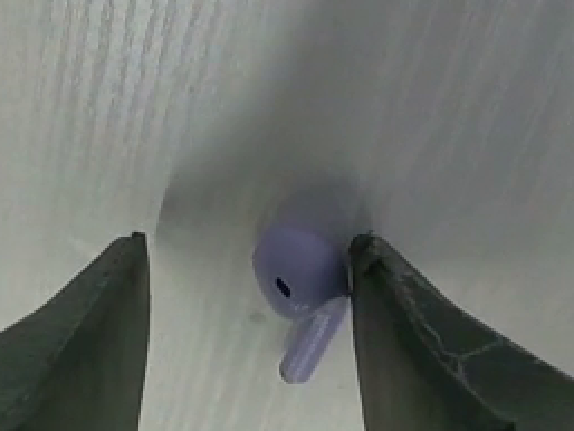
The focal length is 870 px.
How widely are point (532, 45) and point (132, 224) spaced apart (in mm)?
75

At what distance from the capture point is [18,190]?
158 mm

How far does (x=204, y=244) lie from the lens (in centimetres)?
15.7

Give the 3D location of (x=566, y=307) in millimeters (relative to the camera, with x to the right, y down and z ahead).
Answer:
(47, 15, 150)

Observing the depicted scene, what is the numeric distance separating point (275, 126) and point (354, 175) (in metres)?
0.015

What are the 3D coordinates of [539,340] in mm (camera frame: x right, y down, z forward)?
(44, 21, 154)

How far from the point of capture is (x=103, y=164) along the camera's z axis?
0.152 m

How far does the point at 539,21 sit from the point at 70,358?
8.2 centimetres

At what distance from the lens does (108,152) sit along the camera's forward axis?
151mm

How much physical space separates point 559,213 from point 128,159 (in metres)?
0.073

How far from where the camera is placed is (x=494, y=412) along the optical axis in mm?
77

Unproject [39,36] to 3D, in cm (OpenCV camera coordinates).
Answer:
(-4.1, -3.0, 14.3)

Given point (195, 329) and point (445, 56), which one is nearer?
point (445, 56)

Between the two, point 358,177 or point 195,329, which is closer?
point 358,177

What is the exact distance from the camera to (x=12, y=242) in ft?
0.539

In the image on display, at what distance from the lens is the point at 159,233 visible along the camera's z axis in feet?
0.516

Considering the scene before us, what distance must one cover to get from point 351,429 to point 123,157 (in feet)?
0.225

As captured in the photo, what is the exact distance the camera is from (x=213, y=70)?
0.140 metres

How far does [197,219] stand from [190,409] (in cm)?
4.4

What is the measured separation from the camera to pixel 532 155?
13.8cm
